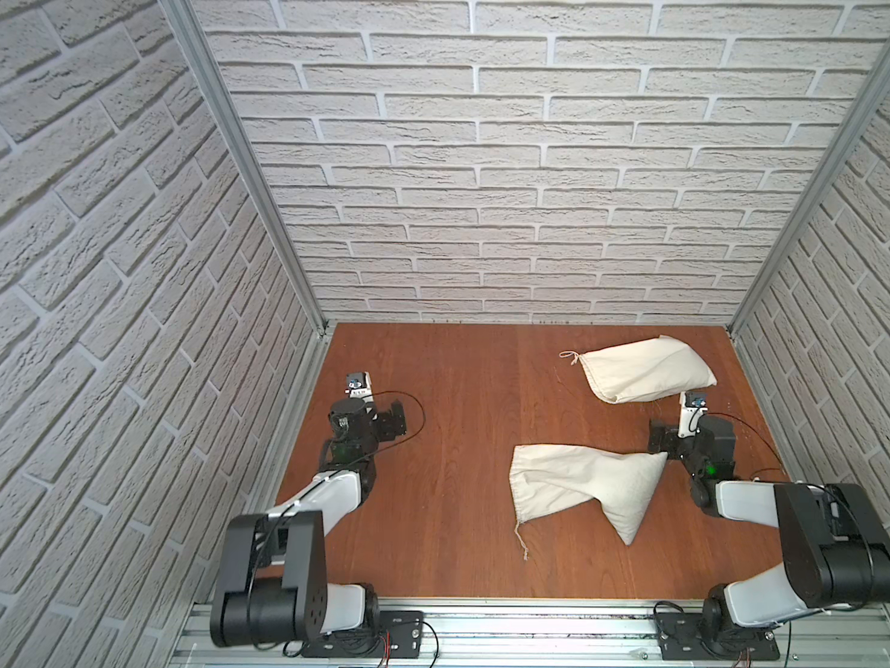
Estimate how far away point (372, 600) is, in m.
0.68
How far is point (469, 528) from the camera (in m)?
0.88
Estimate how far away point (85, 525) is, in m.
0.57
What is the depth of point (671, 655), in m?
0.74
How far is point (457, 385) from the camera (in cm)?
110.2
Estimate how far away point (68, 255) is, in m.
0.54
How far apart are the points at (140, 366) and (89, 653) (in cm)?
38.9
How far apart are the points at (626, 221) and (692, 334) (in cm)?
39.8
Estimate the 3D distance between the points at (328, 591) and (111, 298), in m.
0.50
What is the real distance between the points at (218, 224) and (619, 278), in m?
0.91
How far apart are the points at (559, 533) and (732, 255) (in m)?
0.80
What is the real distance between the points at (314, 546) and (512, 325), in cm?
87.1
